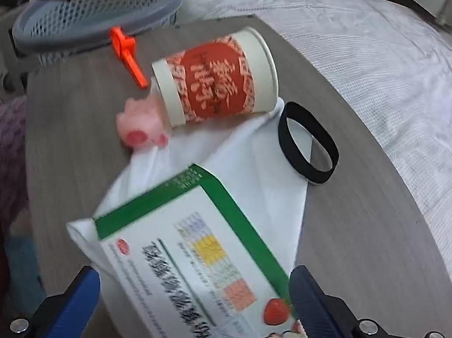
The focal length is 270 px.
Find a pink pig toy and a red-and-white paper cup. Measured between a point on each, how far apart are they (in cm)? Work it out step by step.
Pink pig toy: pixel (142, 120), depth ~ 17.7 cm
Red-and-white paper cup: pixel (215, 77), depth ~ 17.0 cm
Difference in the image plane ~ 5.8 cm
Depth difference = 17.7 - 17.0 = 0.7 cm
Total distance = sqrt(difference in the image plane**2 + depth difference**2) = sqrt(5.8**2 + 0.7**2) = 5.8 cm
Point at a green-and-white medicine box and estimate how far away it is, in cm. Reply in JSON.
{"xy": [193, 278], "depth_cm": 13.7}
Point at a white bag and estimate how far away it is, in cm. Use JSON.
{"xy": [236, 151], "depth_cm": 20.2}
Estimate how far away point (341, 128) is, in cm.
22.0
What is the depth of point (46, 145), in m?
0.21
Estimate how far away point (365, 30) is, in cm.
49.0
